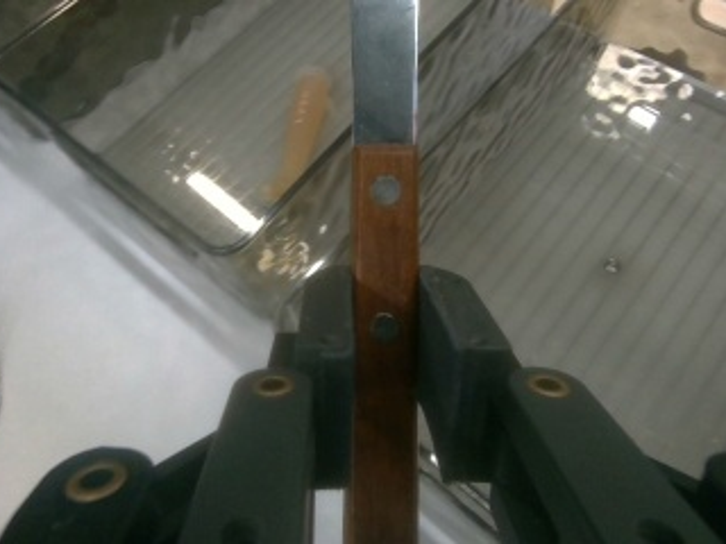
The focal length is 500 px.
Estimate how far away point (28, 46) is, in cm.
21.7
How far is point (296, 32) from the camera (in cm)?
30.5
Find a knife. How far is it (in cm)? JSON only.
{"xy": [384, 227], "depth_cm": 8.7}
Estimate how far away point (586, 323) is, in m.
0.218
